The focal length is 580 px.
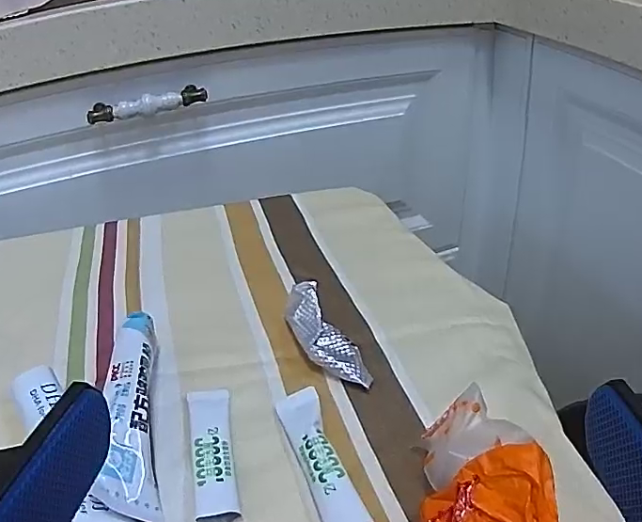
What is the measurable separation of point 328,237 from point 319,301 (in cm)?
8.4

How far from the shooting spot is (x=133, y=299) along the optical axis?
398 mm

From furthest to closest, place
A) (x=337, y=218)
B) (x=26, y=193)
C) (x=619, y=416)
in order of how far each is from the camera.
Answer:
(x=26, y=193) > (x=337, y=218) > (x=619, y=416)

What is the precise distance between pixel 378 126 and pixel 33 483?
620mm

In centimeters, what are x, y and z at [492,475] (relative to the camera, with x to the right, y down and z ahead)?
(6.5, 8.3, 20.6)

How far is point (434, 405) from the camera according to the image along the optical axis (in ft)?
0.988

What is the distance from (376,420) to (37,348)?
227 mm

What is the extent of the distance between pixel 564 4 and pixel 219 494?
531 mm

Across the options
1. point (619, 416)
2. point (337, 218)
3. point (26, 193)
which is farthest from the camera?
point (26, 193)

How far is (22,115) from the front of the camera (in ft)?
1.624

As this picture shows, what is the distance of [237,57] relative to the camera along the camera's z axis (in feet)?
1.805

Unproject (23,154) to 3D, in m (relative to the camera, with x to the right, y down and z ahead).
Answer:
(-0.298, -0.102, 0.518)

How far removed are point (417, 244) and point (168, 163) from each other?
28.6 centimetres

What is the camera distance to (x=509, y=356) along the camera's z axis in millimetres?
331

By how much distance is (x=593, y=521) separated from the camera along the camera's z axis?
22.8 centimetres

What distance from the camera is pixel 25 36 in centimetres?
44.7

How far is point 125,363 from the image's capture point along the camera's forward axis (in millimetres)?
295

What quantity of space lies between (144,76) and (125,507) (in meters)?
0.417

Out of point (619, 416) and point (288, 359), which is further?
point (288, 359)

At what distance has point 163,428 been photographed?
0.295 meters

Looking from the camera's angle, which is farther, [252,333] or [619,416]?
[252,333]

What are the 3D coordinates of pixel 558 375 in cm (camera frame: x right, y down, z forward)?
(31.2, 15.5, 71.4)

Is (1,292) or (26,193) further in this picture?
(26,193)
